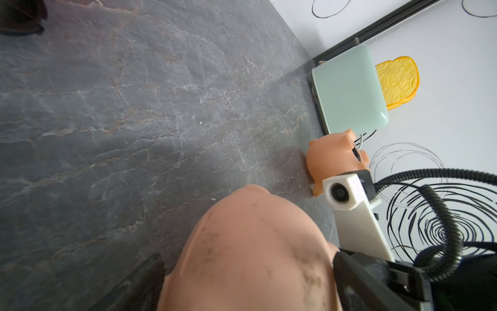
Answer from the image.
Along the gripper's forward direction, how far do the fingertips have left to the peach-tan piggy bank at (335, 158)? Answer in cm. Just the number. 21.9
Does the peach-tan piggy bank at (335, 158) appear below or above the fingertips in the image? above
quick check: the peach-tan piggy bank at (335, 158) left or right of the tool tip right
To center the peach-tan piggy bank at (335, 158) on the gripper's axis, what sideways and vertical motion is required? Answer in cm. 16.1 to the right, 5.6 down
